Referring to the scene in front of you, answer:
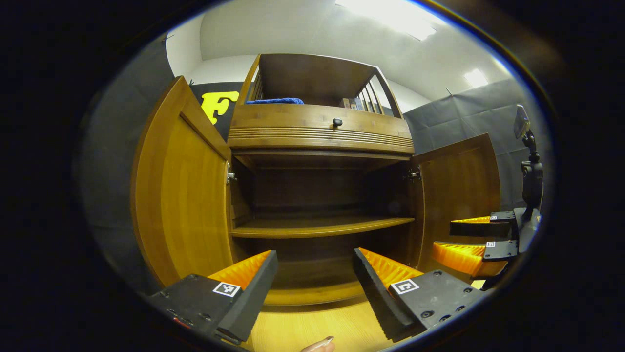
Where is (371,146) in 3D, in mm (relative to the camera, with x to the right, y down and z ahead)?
(166, -98, 392)

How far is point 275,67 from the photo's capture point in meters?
0.590

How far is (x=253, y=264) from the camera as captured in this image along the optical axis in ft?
0.360

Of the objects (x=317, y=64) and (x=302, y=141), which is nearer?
(x=302, y=141)

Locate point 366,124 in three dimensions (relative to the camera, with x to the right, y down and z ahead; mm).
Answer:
(164, -177, 411)

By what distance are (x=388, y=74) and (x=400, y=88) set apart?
0.311 m

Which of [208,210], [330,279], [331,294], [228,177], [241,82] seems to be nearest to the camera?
[208,210]

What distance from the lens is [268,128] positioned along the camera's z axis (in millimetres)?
362

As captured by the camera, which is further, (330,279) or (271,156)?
(330,279)

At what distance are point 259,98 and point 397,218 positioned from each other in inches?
34.61

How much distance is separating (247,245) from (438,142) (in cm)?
142.6

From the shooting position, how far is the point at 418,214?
15.40 inches

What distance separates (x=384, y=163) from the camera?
1.589ft

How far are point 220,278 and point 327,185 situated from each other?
0.664 meters

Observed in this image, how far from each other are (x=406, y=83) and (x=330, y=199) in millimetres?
2616

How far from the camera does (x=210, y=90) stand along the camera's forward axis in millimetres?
797

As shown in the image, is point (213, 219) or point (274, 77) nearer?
point (213, 219)

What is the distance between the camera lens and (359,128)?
40.2 cm

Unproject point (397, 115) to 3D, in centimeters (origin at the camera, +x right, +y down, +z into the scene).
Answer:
(34.0, -28.0, 49.7)

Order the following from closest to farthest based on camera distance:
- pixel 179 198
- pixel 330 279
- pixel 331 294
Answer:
pixel 179 198 → pixel 331 294 → pixel 330 279

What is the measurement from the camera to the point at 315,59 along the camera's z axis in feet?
1.817

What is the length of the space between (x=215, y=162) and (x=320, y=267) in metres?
0.684

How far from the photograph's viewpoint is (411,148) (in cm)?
41.9
